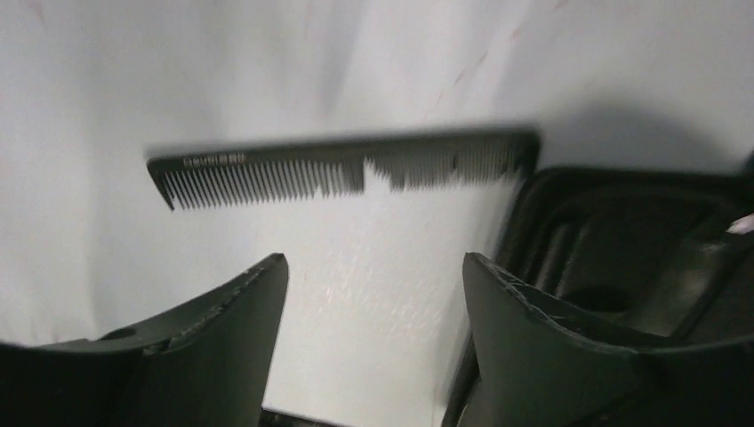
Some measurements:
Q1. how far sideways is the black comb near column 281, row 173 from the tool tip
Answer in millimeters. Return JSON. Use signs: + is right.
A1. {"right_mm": -46}

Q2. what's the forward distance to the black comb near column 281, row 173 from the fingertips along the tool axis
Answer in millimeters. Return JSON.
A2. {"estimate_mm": 54}

